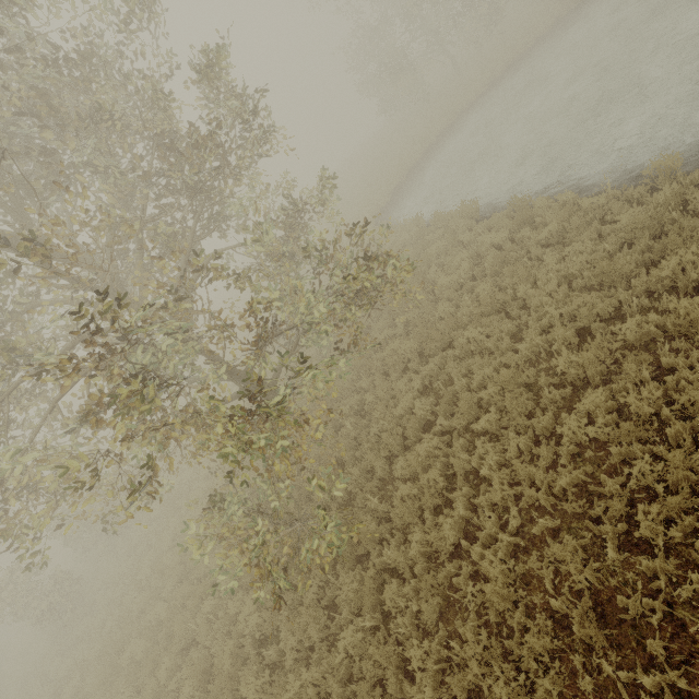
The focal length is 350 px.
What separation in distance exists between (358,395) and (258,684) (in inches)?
264

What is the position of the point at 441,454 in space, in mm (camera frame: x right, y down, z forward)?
(1969, 2249, 7457)

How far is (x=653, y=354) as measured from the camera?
5.98 metres

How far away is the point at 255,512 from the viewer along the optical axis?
288 inches

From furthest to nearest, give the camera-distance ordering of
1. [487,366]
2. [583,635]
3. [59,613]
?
[59,613]
[487,366]
[583,635]

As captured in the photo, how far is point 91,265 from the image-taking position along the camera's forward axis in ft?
16.6

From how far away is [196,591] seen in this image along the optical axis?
31.9 feet

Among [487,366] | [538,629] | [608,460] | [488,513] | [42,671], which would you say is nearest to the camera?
[538,629]

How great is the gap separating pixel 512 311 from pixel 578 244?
2.05 m

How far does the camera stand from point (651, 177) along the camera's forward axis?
842cm

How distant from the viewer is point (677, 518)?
174 inches

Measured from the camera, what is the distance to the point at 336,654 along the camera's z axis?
5969 millimetres

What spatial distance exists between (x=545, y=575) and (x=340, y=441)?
5.51 m

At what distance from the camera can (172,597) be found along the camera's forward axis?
10961 mm

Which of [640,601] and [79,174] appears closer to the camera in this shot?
[640,601]

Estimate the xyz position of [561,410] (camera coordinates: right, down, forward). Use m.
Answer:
(3.94, 1.12, 6.48)

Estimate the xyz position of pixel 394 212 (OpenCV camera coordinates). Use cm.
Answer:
(256, -775, 1977)

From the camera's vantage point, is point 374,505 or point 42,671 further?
point 42,671

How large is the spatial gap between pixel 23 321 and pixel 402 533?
8.91 m

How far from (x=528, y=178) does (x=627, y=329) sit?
873cm

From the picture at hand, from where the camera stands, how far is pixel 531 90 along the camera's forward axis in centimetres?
1712

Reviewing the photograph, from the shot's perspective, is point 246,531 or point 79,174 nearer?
point 246,531

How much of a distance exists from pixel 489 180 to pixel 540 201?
211 inches
